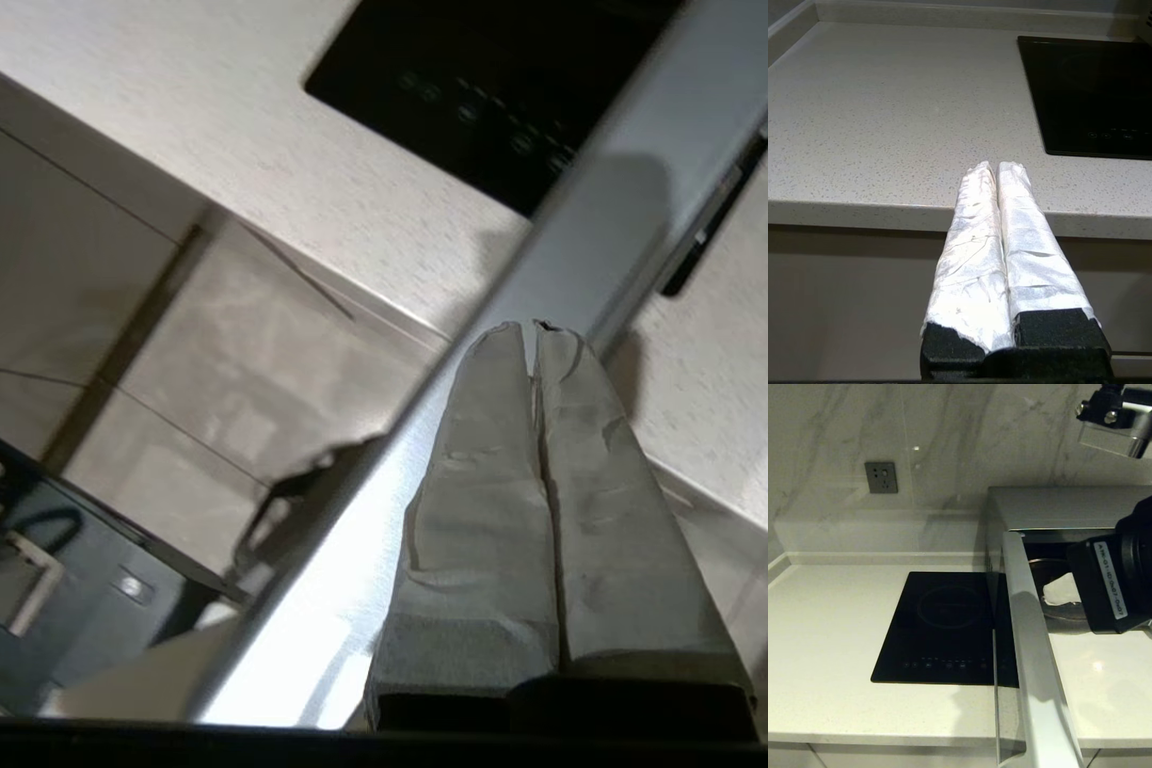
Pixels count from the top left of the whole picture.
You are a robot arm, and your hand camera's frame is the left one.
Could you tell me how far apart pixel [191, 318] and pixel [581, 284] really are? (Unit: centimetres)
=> approximately 132.0 centimetres
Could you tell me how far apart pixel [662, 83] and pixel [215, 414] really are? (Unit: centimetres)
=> approximately 128.0 centimetres
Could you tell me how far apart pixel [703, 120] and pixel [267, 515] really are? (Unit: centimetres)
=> approximately 102.0 centimetres
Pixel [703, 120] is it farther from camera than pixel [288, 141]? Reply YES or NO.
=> NO
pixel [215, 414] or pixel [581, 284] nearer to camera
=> pixel [581, 284]
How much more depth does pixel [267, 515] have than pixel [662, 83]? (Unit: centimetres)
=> approximately 94.7 centimetres
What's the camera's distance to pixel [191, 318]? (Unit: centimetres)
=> approximately 139.6 centimetres
